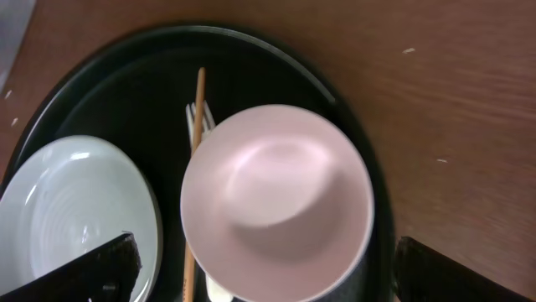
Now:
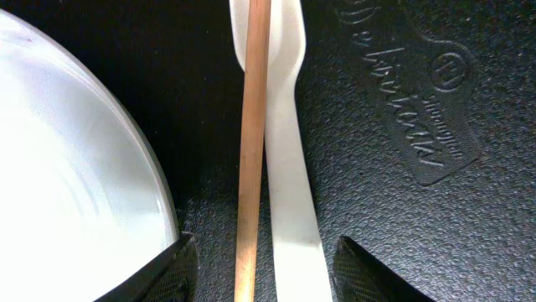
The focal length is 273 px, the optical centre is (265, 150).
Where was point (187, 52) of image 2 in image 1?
[175, 154]
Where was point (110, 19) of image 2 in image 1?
[147, 140]
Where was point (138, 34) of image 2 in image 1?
[157, 147]
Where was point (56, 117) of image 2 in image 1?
[119, 183]
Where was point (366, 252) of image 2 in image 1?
on the gripper
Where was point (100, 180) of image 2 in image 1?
[133, 212]
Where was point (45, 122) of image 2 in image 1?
[115, 185]
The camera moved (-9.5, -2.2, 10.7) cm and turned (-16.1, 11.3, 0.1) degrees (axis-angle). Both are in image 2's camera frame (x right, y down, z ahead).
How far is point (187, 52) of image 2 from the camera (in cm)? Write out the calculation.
Match in image 1: (175, 154)
Lens distortion: small
With the camera's turn undone = (175, 154) rotated by (16.1, -11.3, -0.1) degrees = (105, 72)
Disparity in x = 105 − 187 = -82 px
Pixels from centre = 105 − 265 = -160 px
Depth = (focal length × move right − pixels from centre × move ahead) ÷ disparity = (273 × (-9.5) − (-160) × 10.7) ÷ (-82) = (-2593.5 − (-1712)) ÷ (-82) = -881.5 ÷ (-82) = 10.8 cm
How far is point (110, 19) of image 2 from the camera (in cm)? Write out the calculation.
Match in image 1: (147, 140)
Lens distortion: small
With the camera's turn undone = (147, 140) rotated by (16.1, -11.3, -0.1) degrees = (67, 54)
Disparity in x = 67 − 110 = -43 px
Pixels from centre = 67 − 265 = -198 px
Depth = (focal length × move right − pixels from centre × move ahead) ÷ disparity = (273 × (-9.5) − (-198) × 10.7) ÷ (-43) = (-2593.5 − (-2118.6)) ÷ (-43) = -474.9 ÷ (-43) = 11.0 cm
